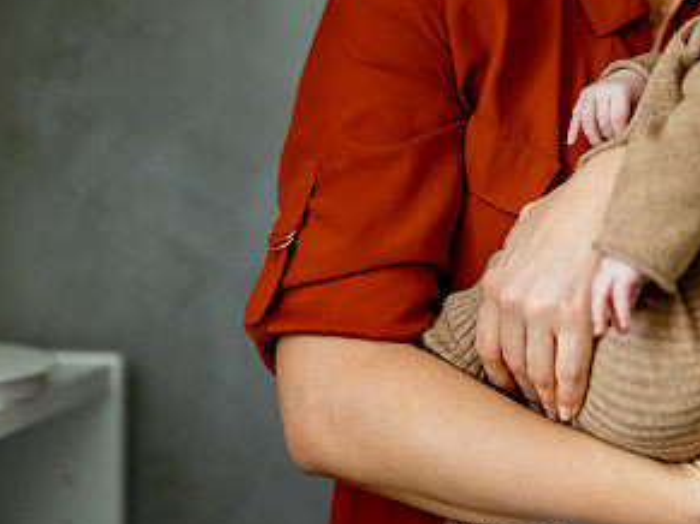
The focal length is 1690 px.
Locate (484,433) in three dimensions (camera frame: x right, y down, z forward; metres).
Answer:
(0.10, 0.13, 1.27)

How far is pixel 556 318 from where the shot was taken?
1.24m

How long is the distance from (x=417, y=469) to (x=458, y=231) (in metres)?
0.22

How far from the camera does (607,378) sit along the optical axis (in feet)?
4.10

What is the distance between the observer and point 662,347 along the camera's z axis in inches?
48.2

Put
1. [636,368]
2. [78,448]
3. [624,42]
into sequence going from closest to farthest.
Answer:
[636,368] < [624,42] < [78,448]

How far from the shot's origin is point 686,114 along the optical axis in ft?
3.90

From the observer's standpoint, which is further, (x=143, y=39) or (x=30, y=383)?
(x=143, y=39)

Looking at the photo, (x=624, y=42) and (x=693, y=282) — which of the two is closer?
(x=693, y=282)

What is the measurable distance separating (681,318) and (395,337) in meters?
0.23

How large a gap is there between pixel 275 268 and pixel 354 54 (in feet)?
0.61

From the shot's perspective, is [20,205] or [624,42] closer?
[624,42]

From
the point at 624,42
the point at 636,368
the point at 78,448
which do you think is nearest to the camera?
the point at 636,368

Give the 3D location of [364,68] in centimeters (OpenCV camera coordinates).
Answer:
(1, -16, 136)

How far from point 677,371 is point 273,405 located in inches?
32.5

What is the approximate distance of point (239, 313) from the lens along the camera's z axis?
77.4 inches

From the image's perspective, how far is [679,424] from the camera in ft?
4.05

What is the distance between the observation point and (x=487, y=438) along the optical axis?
1.27 meters

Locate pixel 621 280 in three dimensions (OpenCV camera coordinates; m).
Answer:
(0.19, 0.01, 1.19)

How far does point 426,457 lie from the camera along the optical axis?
1287 mm

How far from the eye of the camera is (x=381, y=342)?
4.37 feet

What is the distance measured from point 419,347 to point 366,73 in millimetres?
223

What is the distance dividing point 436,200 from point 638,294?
0.22 m
